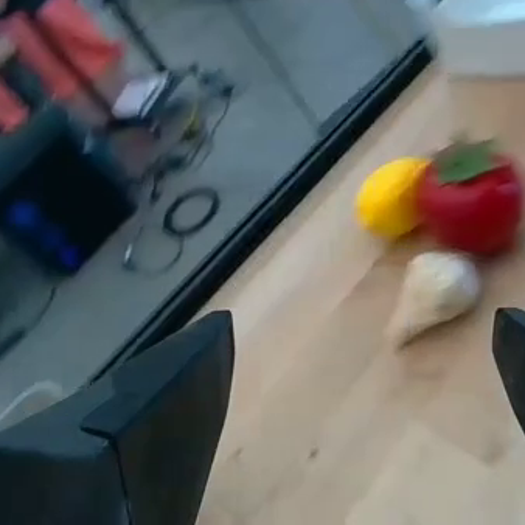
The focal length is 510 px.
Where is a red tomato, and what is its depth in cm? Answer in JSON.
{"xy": [468, 208], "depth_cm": 29.2}
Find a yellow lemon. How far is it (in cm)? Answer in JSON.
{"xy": [384, 199], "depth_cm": 34.3}
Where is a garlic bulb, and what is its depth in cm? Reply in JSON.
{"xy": [440, 292], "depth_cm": 28.3}
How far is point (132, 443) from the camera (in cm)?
6.4
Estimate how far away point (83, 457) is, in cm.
5.4
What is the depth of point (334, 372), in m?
0.316
